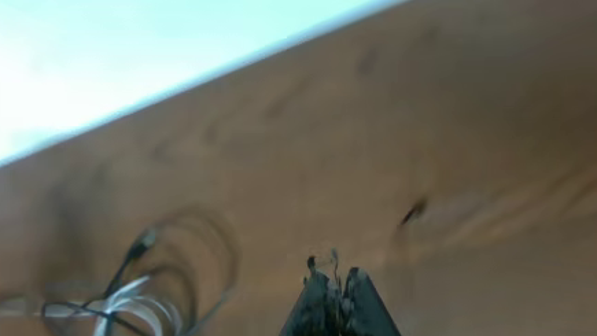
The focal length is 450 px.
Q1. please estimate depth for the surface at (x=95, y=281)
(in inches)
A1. 25.1 in

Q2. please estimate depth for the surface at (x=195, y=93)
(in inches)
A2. 27.7 in

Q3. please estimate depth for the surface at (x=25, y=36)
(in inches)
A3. 23.1 in

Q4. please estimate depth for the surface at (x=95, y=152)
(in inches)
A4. 29.2 in

